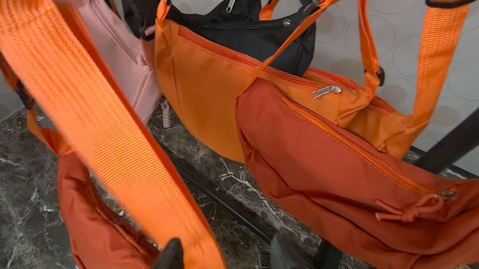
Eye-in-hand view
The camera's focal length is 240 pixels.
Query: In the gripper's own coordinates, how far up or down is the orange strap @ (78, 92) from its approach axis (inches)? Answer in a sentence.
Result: Move the gripper 1.3in up.
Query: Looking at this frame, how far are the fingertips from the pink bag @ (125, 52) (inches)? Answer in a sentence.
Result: I estimate 16.3in.
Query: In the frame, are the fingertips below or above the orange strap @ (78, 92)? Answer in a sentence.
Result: The fingertips appear below the orange strap @ (78, 92) in the frame.
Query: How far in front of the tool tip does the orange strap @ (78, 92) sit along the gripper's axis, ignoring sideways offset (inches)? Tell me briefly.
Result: Approximately 2.7in.
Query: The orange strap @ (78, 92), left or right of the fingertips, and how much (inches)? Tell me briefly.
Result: Looks like 3.5in left.
